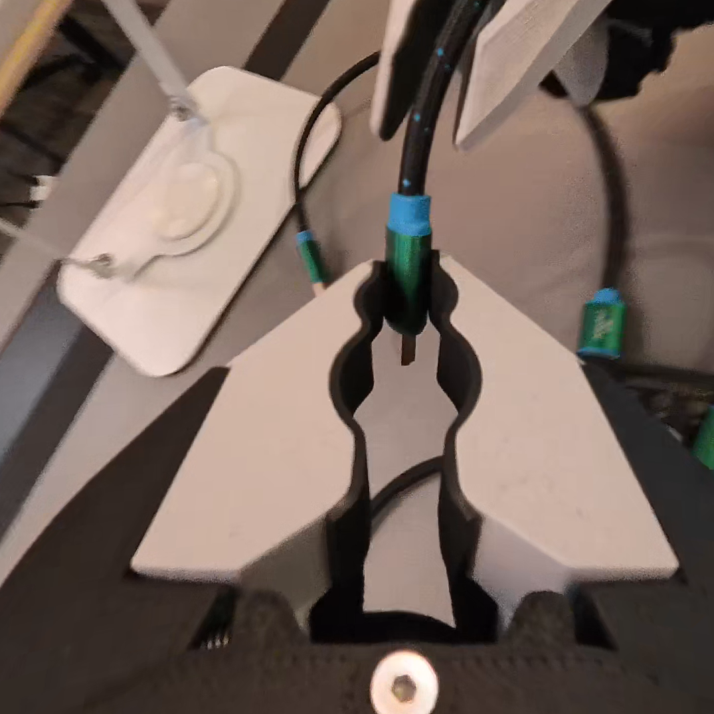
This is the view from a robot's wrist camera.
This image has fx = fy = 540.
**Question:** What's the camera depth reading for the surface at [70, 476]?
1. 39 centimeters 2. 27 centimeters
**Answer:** 1. 39 centimeters

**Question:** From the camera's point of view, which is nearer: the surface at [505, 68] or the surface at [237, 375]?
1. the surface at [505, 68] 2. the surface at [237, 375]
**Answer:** 2. the surface at [237, 375]

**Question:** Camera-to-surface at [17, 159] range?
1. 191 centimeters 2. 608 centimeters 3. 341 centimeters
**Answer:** 1. 191 centimeters

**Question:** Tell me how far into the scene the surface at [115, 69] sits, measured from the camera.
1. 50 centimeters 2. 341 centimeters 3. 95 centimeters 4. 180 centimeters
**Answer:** 4. 180 centimeters

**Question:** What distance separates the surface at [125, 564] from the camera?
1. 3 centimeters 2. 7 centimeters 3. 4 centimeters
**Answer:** 2. 7 centimeters

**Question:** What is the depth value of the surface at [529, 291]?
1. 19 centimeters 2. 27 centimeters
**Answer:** 2. 27 centimeters

